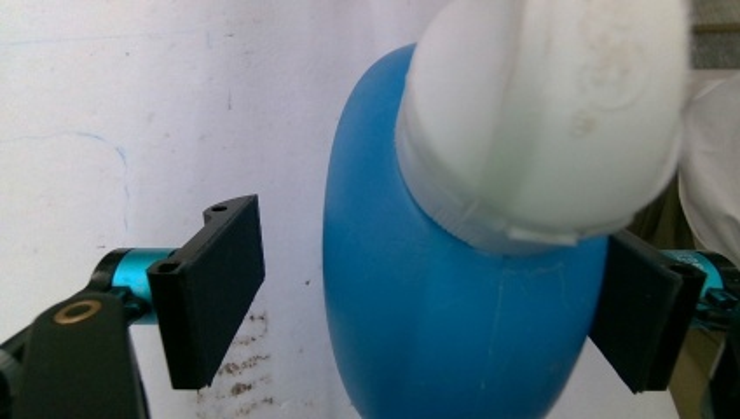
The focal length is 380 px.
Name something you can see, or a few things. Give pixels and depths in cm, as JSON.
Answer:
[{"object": "bottle", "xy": [452, 322], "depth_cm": 6.3}]

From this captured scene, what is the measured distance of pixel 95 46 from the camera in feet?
0.823

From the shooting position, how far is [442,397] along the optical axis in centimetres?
6.5

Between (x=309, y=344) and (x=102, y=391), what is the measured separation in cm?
16.5

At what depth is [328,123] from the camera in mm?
246

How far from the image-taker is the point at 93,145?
0.754 feet

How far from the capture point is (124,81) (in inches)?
9.64

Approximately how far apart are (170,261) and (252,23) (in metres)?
0.244

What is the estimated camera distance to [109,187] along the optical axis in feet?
0.730

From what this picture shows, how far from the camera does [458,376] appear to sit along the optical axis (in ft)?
0.210

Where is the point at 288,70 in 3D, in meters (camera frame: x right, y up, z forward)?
(-0.054, 0.094, 0.257)

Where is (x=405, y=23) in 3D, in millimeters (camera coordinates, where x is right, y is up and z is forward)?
(27, 136, 277)

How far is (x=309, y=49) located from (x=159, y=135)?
11.4 cm

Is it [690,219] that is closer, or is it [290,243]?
[290,243]

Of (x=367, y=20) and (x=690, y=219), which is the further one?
(x=690, y=219)

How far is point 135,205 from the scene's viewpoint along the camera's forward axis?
0.724 feet

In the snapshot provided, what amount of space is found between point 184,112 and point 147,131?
0.025m

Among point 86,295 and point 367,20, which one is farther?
point 367,20
